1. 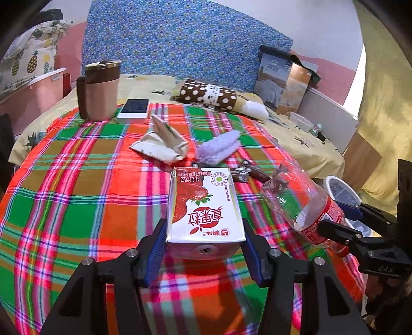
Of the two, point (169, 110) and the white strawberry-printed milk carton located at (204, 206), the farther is point (169, 110).
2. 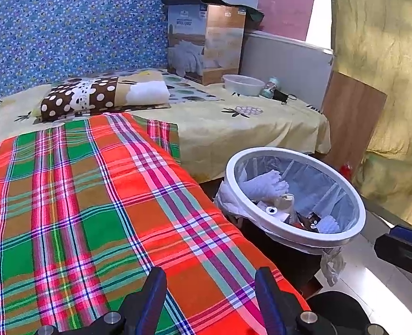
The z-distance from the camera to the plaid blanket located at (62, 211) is 9.5 inches.
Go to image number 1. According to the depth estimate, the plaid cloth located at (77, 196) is 5.8 inches from the camera.
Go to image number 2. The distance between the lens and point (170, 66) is 58.5 inches.
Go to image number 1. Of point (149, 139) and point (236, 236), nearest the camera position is point (236, 236).
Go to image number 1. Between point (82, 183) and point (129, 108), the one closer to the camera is point (82, 183).
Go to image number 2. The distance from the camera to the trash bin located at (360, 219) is 11.6 inches.
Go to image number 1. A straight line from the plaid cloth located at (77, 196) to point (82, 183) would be 0.8 inches long.
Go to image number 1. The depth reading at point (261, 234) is 7.1 inches.
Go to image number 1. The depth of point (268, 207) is 8.6 inches.
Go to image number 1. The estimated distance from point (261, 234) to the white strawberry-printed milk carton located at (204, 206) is 4.3 inches.
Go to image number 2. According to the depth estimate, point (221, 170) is 31.9 inches from the camera.
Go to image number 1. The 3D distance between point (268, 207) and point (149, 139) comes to 8.2 inches.
